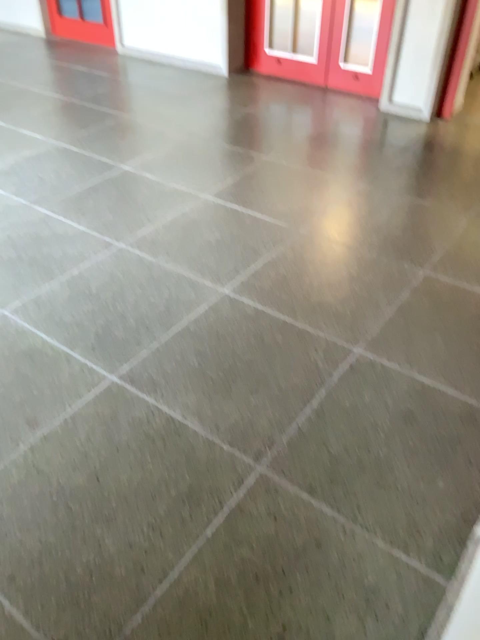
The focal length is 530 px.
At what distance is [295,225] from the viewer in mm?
2947

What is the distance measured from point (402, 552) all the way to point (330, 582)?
23 centimetres

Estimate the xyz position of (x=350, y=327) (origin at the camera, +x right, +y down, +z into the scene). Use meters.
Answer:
(0.47, 0.06, 2.25)

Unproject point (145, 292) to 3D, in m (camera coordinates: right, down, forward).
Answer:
(-0.43, -0.09, 2.43)

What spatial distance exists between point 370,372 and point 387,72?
322 cm

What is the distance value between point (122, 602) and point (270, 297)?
1389 mm

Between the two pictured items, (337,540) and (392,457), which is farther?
(392,457)

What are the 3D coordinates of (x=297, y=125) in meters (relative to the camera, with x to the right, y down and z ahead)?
(0.46, -1.47, 4.18)

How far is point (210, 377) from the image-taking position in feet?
6.64

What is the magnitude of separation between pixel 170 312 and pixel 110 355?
34cm

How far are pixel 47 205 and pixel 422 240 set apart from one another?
212 centimetres

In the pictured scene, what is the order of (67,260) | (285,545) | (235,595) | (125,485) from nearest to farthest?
1. (235,595)
2. (285,545)
3. (125,485)
4. (67,260)

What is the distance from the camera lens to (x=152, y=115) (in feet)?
14.0

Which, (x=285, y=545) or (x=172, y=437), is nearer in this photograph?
(x=285, y=545)

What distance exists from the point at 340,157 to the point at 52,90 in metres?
2.82

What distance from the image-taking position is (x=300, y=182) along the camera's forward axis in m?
3.38

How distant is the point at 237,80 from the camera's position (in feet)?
16.0

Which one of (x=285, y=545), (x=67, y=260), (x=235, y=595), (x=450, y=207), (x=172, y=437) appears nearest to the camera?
(x=235, y=595)

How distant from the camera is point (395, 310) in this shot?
2355mm

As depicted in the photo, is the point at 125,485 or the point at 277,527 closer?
the point at 277,527

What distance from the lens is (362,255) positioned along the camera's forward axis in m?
2.70

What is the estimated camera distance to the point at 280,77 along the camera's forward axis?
193 inches

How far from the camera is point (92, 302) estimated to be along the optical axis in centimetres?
237
